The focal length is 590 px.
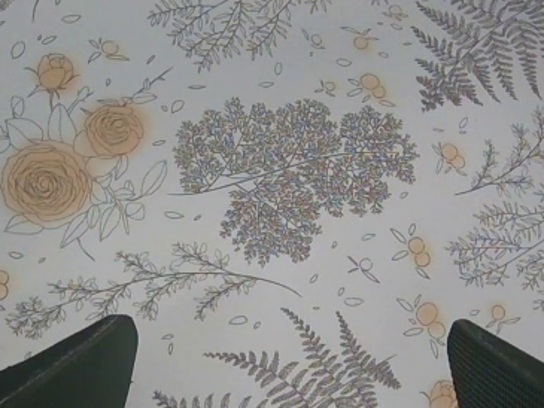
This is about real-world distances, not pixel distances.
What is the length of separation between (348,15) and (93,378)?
0.909ft

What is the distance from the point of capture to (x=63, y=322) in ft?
0.843

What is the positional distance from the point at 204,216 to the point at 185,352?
0.216 feet

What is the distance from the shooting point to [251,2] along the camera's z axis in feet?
1.080

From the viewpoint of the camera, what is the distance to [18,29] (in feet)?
0.964

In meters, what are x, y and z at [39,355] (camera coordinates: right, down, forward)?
(-0.045, 0.029, 0.112)

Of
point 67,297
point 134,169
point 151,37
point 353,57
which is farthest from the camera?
point 353,57

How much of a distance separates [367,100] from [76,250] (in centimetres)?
17.3

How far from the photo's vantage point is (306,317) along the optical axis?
11.14 inches

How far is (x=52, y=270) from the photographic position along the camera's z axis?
10.35 inches

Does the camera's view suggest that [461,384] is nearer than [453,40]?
Yes

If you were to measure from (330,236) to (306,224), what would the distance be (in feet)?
0.045

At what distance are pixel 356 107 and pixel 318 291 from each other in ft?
0.345

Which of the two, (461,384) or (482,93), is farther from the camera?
(482,93)

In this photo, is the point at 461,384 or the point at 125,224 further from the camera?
the point at 125,224

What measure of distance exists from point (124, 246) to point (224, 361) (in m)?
0.071

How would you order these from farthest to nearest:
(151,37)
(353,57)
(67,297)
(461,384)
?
1. (353,57)
2. (151,37)
3. (67,297)
4. (461,384)

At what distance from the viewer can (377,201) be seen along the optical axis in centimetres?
31.1

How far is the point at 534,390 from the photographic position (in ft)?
0.300

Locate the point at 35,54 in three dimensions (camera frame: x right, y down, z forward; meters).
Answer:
(-0.114, -0.071, 0.292)

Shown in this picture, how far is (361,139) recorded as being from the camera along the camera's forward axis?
0.320m

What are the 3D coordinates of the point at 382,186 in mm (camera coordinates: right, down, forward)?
(59, -9, 314)

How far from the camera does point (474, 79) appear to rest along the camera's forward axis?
350mm
